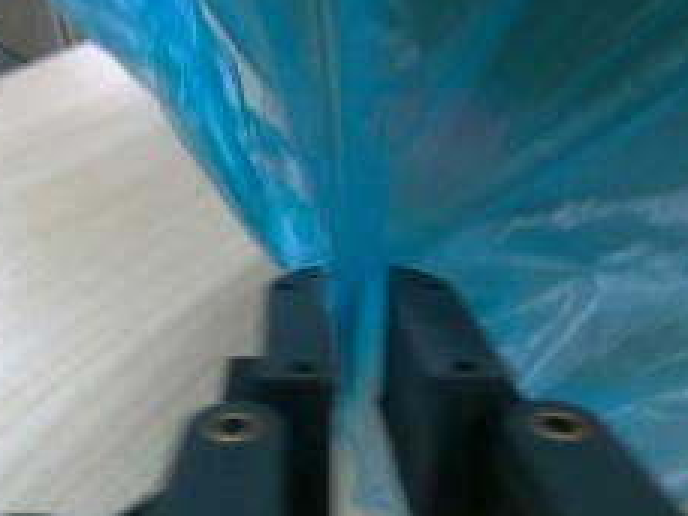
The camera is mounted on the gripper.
The point at x=595, y=481: more than 2 inches from the lens or not? Return a boolean.
True
Give the range difference of the point at x=191, y=324 relative to the point at x=348, y=101. Report lengths in inches.
6.4 inches
Camera-wise, the point at x=128, y=140 or the point at x=239, y=282, which is closer?
The point at x=239, y=282
